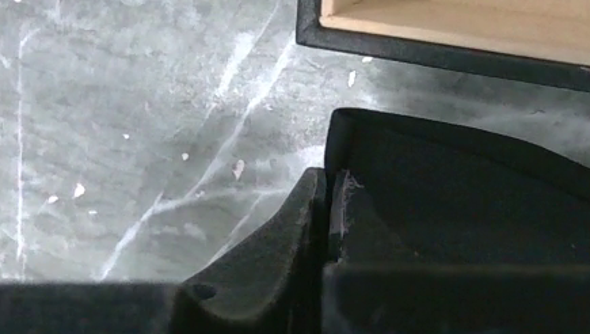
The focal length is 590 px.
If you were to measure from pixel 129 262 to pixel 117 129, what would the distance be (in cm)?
5.5

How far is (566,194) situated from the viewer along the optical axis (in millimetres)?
170

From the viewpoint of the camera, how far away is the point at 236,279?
0.273 ft

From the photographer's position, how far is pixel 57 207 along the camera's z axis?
0.784 feet

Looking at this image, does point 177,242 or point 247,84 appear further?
point 177,242

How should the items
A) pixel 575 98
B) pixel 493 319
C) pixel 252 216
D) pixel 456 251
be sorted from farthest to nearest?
1. pixel 252 216
2. pixel 456 251
3. pixel 575 98
4. pixel 493 319

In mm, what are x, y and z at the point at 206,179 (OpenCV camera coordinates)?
(-30, 4, 212)

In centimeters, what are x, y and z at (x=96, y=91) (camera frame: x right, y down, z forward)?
(-6.8, -2.7, 21.2)

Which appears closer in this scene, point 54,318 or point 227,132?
point 54,318

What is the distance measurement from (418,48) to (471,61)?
0.038ft

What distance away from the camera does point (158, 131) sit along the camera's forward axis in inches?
8.30

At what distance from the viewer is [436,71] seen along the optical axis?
17.0cm

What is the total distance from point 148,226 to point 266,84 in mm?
76

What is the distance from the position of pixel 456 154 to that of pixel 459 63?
0.060 m

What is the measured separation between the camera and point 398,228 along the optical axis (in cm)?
19.2

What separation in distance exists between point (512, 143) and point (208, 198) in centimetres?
10.6

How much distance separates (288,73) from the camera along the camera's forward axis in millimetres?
186

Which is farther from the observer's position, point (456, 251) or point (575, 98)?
point (456, 251)

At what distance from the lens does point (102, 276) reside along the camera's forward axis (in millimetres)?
246

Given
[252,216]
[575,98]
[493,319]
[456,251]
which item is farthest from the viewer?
[252,216]

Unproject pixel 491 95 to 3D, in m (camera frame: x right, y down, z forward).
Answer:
(0.058, -0.021, 0.168)

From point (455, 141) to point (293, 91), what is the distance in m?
0.053

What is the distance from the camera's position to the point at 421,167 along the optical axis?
18.2 cm
